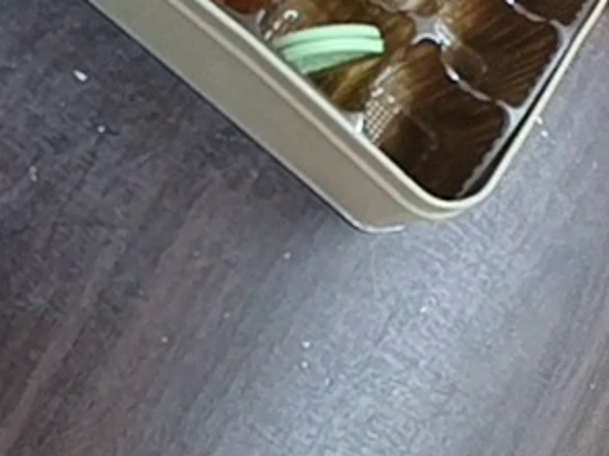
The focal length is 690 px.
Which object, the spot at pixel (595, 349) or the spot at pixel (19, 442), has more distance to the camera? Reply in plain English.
The spot at pixel (595, 349).

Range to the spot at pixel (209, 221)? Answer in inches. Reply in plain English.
That's 9.7 inches.

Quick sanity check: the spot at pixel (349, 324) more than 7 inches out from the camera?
yes

